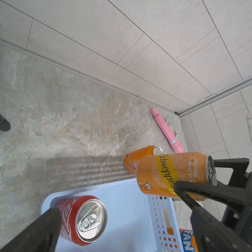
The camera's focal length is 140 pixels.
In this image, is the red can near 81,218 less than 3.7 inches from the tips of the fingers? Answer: no
